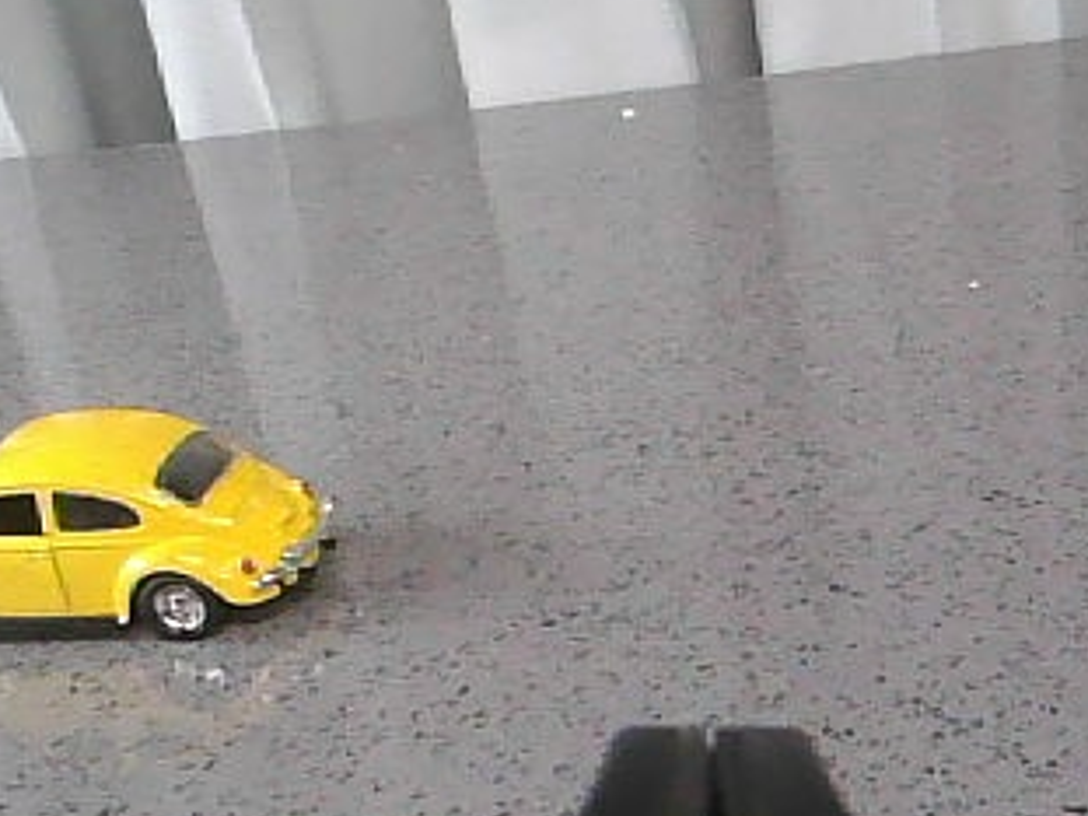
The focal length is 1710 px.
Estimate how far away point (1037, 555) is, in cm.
34.3
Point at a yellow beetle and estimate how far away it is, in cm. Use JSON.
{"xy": [124, 513], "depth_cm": 35.6}
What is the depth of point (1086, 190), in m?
0.525
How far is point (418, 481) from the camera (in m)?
0.411
